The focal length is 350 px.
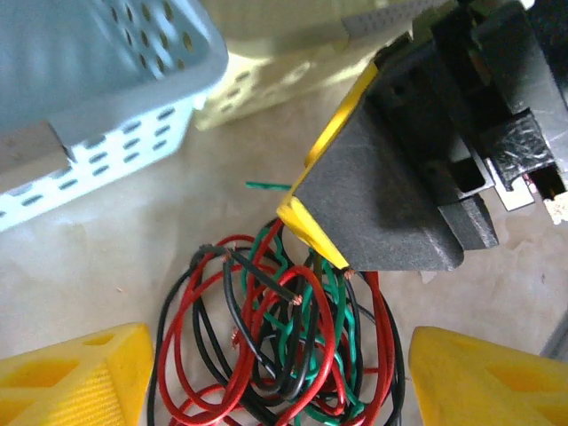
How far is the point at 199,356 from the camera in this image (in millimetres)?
172

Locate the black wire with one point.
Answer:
(263,277)

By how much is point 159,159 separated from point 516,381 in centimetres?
17.8

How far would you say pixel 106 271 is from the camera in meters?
0.17

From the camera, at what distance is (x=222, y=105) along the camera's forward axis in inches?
7.17

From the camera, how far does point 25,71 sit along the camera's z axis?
6.95 inches

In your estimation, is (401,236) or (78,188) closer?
(401,236)

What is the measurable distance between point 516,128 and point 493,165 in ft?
0.04

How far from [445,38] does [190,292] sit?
142mm

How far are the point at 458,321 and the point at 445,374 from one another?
7.36 inches

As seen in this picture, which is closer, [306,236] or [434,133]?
[434,133]

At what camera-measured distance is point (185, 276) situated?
178mm

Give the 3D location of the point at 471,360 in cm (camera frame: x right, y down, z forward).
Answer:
(4.0, 3.0, 7.1)

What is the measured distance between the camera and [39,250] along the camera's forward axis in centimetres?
16.0

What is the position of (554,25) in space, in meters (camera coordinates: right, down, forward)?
(0.058, -0.040, 0.073)

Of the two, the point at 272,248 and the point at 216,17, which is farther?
the point at 216,17

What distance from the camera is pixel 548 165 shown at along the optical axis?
85 mm

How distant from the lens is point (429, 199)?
4.00 inches
